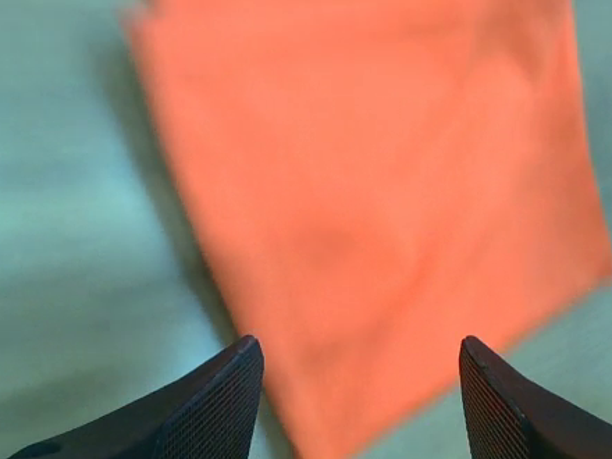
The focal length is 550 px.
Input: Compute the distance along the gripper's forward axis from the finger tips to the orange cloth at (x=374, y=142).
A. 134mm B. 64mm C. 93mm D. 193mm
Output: A. 134mm
